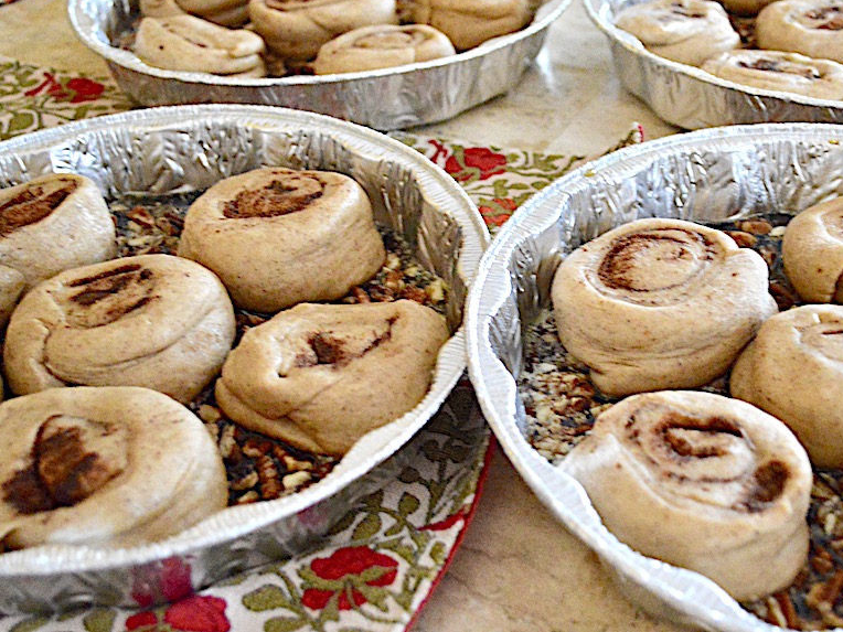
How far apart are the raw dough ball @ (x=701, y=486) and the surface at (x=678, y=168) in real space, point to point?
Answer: Roughly 15.6 centimetres in a straight line.
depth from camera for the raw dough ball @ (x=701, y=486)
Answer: 38.6 centimetres.
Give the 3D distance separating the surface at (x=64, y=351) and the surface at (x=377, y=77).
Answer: About 17.6 centimetres apart.
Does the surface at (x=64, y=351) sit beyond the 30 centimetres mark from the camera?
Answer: yes
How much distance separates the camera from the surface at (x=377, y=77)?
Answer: Maybe 56.7 centimetres.
